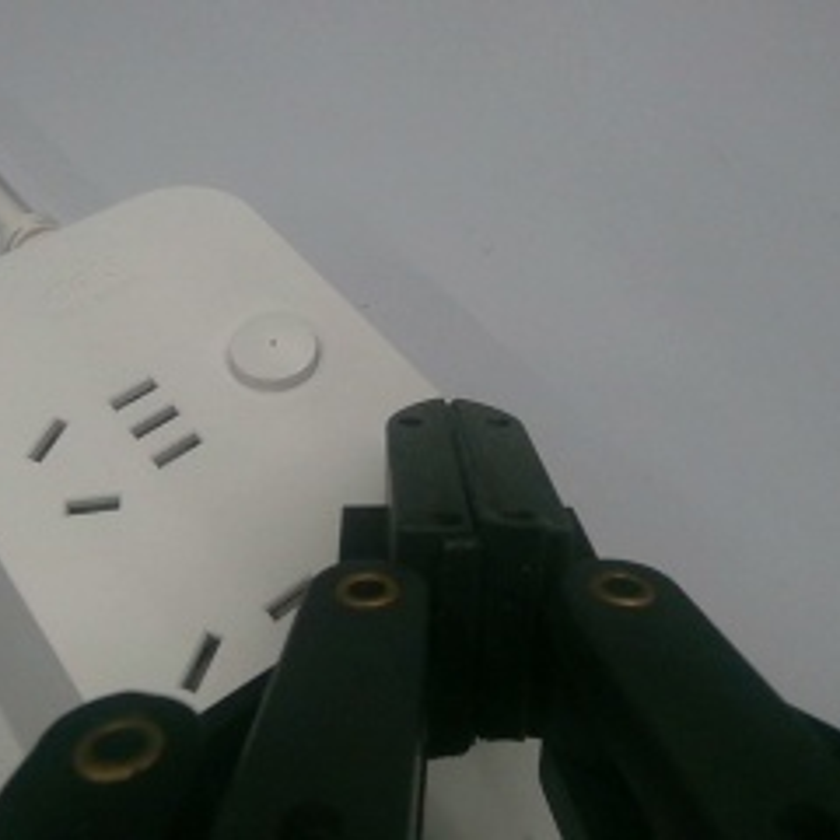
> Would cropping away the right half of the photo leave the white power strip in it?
yes
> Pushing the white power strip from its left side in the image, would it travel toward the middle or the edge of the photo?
the middle
